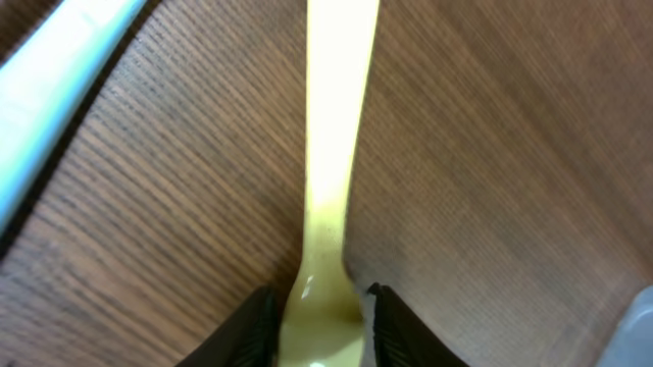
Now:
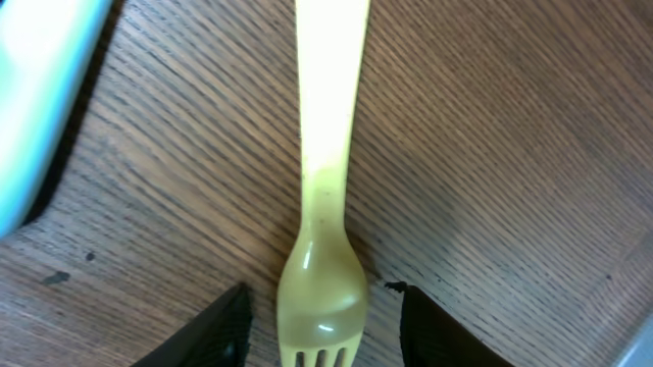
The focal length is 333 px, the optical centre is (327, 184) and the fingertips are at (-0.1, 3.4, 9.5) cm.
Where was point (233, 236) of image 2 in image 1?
[175, 340]
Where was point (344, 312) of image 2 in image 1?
out of view
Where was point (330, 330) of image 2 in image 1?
out of view
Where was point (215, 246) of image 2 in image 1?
[156, 351]
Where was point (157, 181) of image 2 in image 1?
[99, 285]
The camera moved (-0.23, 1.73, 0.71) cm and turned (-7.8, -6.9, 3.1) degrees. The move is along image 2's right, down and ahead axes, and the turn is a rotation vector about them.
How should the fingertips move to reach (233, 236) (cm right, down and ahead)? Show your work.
Match in image 1: (175, 340)
Lens distortion: small
Without the rotation = (175, 340) rotated by (7.8, 6.9, -3.1) degrees = (234, 288)
Parallax in y = 288 - 236 = 52 px
Pixels from centre = 288 - 184 = 104 px
Depth = (focal length × move down - pixels from centre × move ahead) / parallax = (333 × 1.73 - 104 × 0.71) / 52 = (576.09 - 73.84) / 52 = 502.25 / 52 = 9.7 cm
Right of the camera = (x - centre x) × depth / focal length = (233 - 327) × 9.7 / 333 = -2.7 cm
Down from the camera = (y - centre y) × depth / focal length = (236 - 184) × 9.7 / 333 = 1.5 cm
Offset = (right, down, depth) - fingertips = (-2.7, 1.5, 9.7) - (-0.1, 3.4, 9.5) = (-2.6, -1.9, 0.2) cm
Between the fingers? maybe
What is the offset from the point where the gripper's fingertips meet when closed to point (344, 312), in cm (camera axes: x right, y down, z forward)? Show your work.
Match in image 1: out of view, so can't triangulate
Depth by eye ≈ 9.7 cm
Right of the camera = (x - centre x) × depth / focal length = (344 - 327) × 9.7 / 333 = 0.5 cm
Down from the camera = (y - centre y) × depth / focal length = (312 - 184) × 9.7 / 333 = 3.7 cm
Offset = (right, down, depth) - fingertips = (0.5, 3.7, 9.7) - (-0.1, 3.4, 9.5) = (0.6, 0.3, 0.2) cm
Between the fingers? yes
